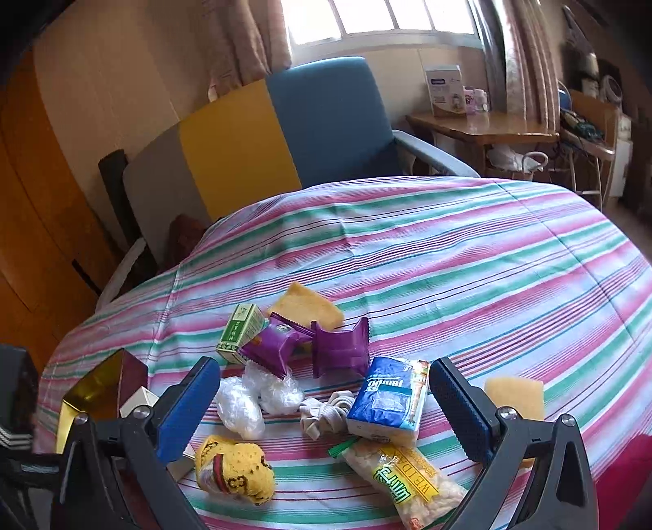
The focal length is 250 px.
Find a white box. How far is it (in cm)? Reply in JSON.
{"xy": [451, 91], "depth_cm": 69.8}
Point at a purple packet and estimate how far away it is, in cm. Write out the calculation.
Location: (336, 350)
Edge pixels: (312, 348), (368, 346)
Size in the image = √((368 − 312)² + (348 − 346)²) = 56 px
Actual size ≈ 5.5 cm
Distance = focal length × actual size ÷ size in the image = 250 × 5.5 ÷ 56 = 24.6 cm
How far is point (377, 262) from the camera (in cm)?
33.8
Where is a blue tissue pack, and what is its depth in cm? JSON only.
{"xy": [388, 407], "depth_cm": 16.5}
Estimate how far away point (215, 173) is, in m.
0.805
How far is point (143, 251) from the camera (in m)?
0.928
